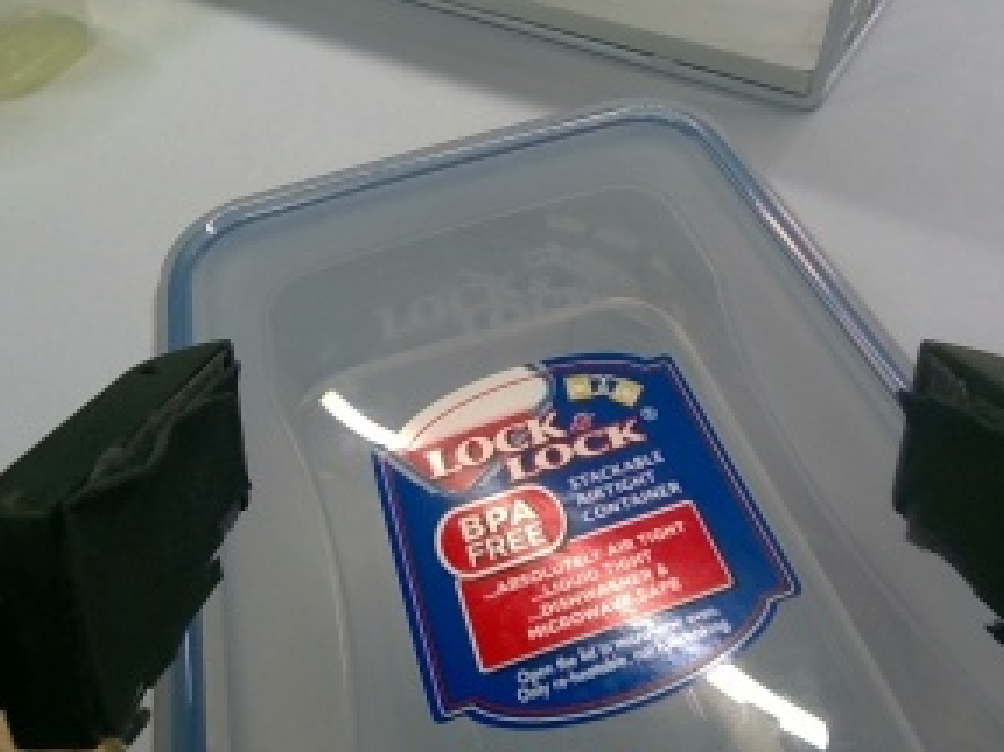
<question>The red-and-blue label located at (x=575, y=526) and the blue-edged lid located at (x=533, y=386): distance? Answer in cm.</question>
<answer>2.4cm</answer>
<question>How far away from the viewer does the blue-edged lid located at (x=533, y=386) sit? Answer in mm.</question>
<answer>121mm</answer>
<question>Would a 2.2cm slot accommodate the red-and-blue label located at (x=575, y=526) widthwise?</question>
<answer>No</answer>
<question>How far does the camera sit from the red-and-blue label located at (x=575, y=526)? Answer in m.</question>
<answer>0.106m</answer>
